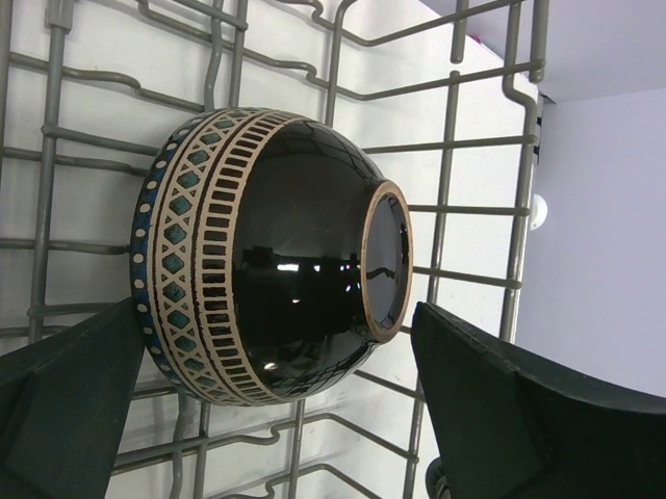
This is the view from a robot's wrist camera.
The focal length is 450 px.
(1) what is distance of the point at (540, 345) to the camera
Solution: It's roughly 0.491 m from the lens.
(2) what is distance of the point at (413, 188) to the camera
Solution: It's roughly 0.295 m from the lens.
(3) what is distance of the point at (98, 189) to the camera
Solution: It's roughly 0.152 m from the lens.
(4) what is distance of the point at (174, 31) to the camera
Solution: It's roughly 0.167 m from the lens.
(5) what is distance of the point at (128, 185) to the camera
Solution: It's roughly 0.160 m from the lens.
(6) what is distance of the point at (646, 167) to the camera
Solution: It's roughly 0.439 m from the lens.
